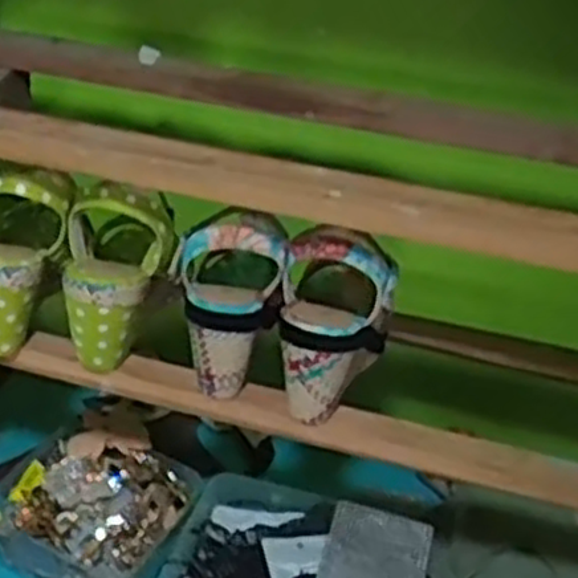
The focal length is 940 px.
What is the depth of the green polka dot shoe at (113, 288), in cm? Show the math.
Edges: (132, 186), (89, 370)
Actual size across the view ~ 14.6 cm
Size in pixels = sqrt((132 - 89)**2 + (370 - 186)**2) = 189 px
Distance from the camera = focal length * actual size / size in pixels = 940 * 14.6 / 189 = 72.6 cm
